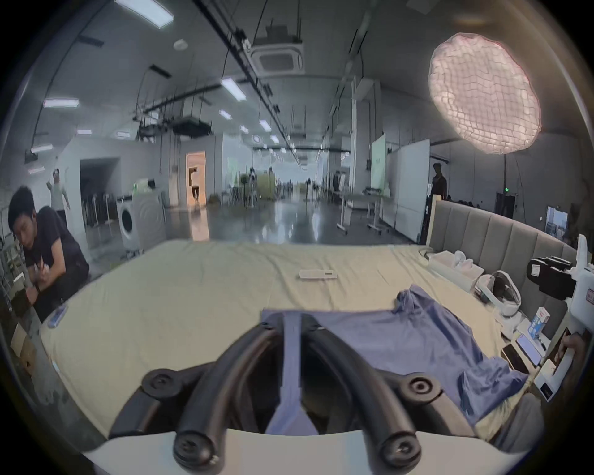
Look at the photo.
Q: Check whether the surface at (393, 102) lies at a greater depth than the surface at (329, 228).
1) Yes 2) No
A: 1
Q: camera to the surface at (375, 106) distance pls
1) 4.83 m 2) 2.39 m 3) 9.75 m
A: 1
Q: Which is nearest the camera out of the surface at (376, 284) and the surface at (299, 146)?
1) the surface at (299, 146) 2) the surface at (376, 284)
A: 2
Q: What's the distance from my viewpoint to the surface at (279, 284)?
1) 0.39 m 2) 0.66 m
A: 2
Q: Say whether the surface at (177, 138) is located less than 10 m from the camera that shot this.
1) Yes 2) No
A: 1
